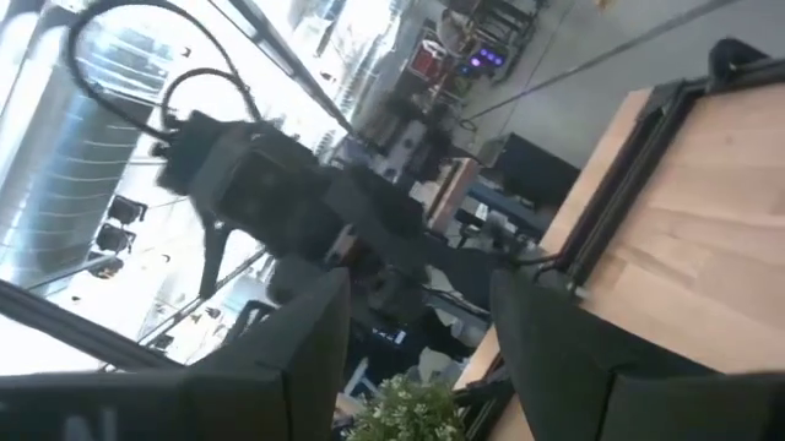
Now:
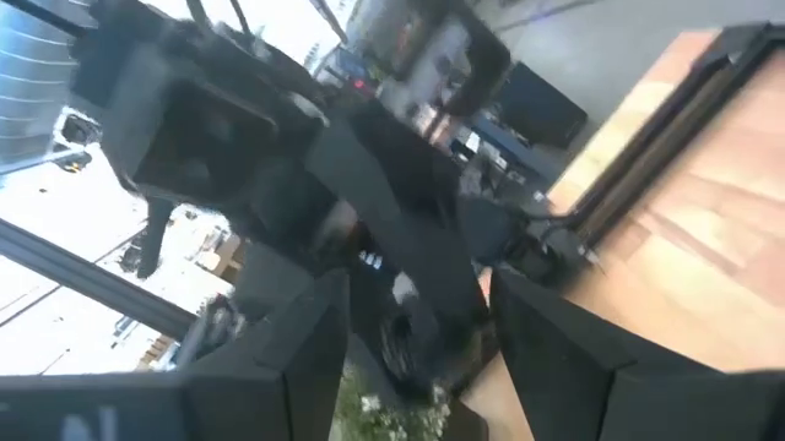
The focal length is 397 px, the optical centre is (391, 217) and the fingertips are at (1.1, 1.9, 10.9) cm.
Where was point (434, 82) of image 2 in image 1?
[404, 154]
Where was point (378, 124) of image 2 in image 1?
[366, 176]
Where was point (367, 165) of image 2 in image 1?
[363, 201]
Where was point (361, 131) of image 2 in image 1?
[357, 180]
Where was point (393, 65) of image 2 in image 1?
[379, 145]
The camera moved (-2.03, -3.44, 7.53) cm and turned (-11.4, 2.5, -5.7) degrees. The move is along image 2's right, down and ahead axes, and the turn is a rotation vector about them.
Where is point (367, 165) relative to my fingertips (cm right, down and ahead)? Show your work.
Same point in image 1: (363, 201)
Lens distortion: small
Without the rotation = (363, 201) rotated by (11.4, -2.5, 5.7) degrees = (350, 116)
Shift in y = 116 − 165 = -49 px
Pixels from centre = 116 − 217 = -101 px
Depth = (focal length × move down − pixels from centre × move ahead) ÷ shift = (397 × (-3.44) − (-101) × 7.53) ÷ (-49) = (-1365.68 − (-760.53)) ÷ (-49) = -605.15 ÷ (-49) = 12.3 cm
Right of the camera = (x − centre x) × depth ÷ focal length = (367 − 391) × 12.3 ÷ 397 = -0.7 cm
Down from the camera = (y − centre y) × depth ÷ focal length = (165 − 217) × 12.3 ÷ 397 = -1.6 cm
Offset = (right, down, depth) − fingertips = (-0.7, -1.6, 12.3) − (1.1, 1.9, 10.9) = (-1.8, -3.5, 1.4) cm
Between the fingers? no
